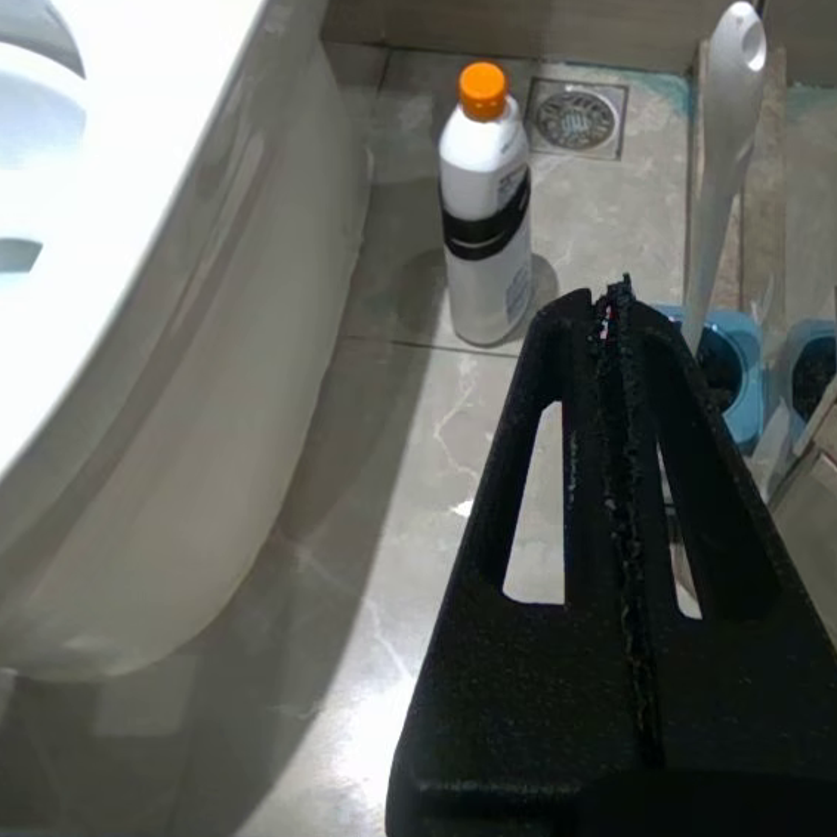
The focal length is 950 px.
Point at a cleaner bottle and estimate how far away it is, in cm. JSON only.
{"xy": [484, 216], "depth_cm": 68.6}
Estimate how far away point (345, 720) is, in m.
0.69
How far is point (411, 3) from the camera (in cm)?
95.3
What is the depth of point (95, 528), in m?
0.50
